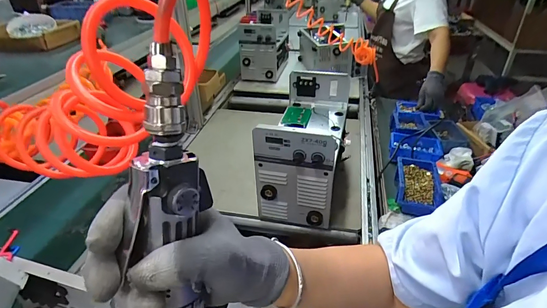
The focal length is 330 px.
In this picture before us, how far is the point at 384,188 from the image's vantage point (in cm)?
93.4

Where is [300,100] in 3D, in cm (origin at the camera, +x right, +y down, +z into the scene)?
(8.6, -16.8, 103.8)

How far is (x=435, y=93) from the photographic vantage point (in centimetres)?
118.8

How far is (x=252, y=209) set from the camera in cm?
93.8

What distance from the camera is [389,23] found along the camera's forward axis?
4.858ft

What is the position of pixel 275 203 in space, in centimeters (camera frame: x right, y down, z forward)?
(0.5, 12.1, 80.4)

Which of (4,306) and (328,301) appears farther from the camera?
(4,306)

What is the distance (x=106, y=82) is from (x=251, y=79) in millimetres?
1548

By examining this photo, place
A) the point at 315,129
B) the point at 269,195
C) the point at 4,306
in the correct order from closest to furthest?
the point at 4,306 → the point at 269,195 → the point at 315,129

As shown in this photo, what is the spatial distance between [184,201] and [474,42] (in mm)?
2717

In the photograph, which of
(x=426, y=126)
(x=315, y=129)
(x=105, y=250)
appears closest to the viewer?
(x=105, y=250)

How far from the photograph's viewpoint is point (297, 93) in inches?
40.45

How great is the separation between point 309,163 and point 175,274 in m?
0.543

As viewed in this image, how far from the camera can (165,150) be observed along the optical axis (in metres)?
0.191

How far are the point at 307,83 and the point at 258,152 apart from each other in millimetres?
366

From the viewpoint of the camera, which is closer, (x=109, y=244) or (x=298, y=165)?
(x=109, y=244)

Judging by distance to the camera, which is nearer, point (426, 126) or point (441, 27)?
point (426, 126)

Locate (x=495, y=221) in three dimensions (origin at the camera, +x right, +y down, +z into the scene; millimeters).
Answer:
(167, 51, 247)

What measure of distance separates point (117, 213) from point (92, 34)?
0.110 m

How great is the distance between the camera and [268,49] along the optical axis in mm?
1678

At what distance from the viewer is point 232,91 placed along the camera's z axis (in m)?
1.642

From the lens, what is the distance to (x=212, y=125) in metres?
1.327

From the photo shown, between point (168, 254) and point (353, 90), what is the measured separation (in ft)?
4.722
